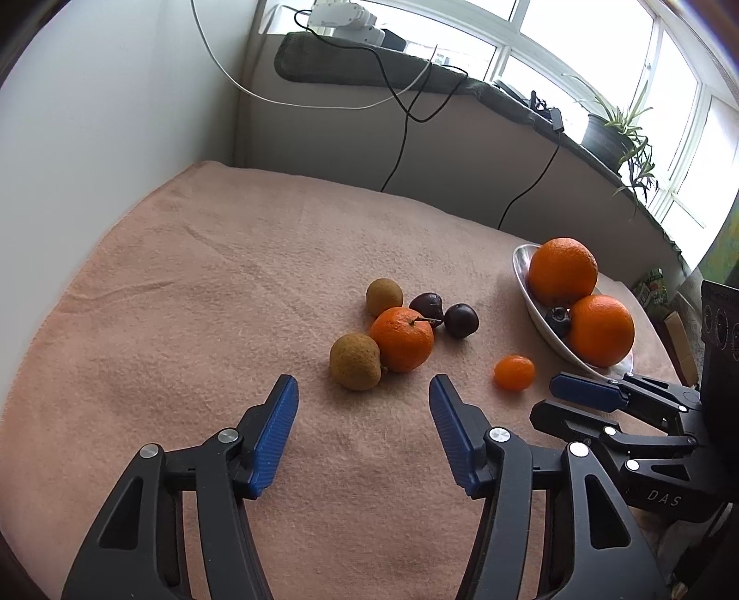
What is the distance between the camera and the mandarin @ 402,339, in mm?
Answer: 148 mm
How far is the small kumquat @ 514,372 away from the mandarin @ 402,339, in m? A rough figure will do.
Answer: 0.08 m
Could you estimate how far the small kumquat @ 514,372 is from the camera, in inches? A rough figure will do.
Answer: 6 in
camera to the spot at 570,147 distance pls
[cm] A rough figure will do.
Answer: 37 cm
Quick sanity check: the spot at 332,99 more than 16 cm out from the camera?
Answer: yes
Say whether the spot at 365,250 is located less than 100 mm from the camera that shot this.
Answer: no
